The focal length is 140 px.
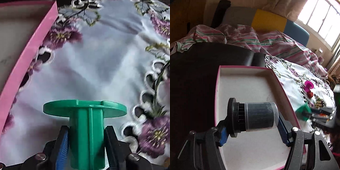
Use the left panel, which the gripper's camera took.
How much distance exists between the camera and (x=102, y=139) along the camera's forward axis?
102mm

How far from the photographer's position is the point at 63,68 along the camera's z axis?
0.175 meters

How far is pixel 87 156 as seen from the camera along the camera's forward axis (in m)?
0.094

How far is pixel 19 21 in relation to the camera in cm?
21.7

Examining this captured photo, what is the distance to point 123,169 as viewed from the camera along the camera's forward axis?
0.068 meters

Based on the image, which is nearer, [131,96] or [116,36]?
[131,96]

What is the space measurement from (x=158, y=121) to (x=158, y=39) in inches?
5.65

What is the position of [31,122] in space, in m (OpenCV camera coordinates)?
(-0.057, 0.039, 0.141)

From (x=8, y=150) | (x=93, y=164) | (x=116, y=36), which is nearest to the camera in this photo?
(x=93, y=164)

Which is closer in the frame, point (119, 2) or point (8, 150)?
point (8, 150)

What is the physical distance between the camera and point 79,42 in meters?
0.198

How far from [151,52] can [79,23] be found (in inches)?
4.79

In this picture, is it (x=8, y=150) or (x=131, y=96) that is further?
(x=131, y=96)

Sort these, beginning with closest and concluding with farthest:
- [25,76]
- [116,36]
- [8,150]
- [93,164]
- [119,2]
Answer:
[93,164]
[8,150]
[25,76]
[116,36]
[119,2]

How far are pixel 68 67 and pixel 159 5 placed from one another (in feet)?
0.895

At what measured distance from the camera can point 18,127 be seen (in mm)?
136

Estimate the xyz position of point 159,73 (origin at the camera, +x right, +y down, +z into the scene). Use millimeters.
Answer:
(106, -17, 184)

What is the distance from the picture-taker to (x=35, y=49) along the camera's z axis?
0.174 metres

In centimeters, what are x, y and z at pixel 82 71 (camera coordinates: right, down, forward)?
(-0.3, -1.7, 17.6)

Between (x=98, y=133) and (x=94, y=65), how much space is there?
0.327 ft

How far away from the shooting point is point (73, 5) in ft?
0.797

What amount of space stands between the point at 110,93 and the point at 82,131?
7.5 centimetres

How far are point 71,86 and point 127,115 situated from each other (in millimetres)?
72
